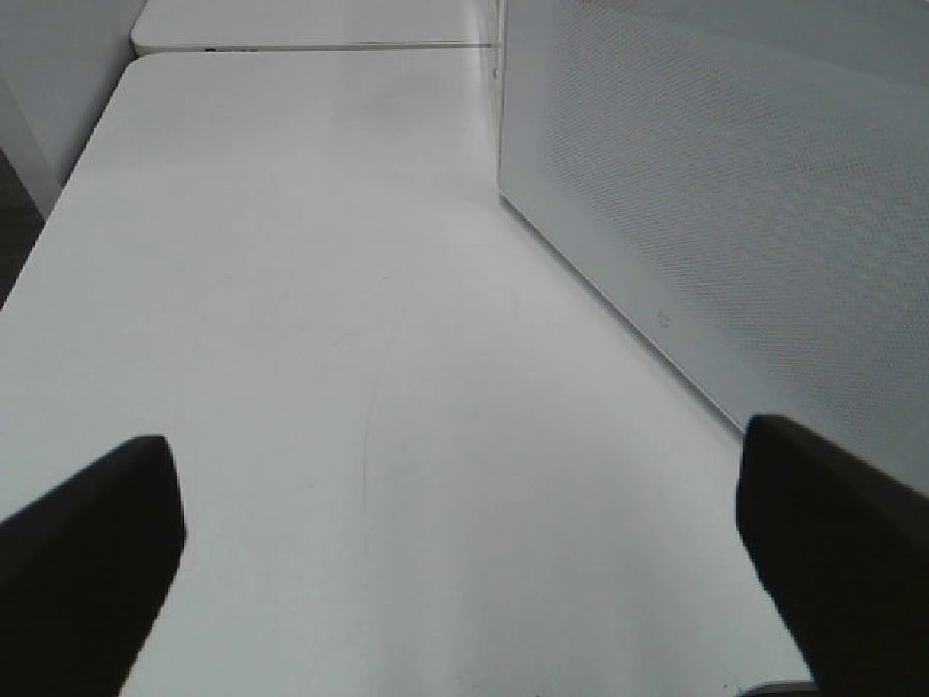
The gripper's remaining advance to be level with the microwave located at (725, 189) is 0.243 m.
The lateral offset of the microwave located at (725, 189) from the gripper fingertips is 0.130 m right.
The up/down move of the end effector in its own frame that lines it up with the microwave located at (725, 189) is 0.007 m up.
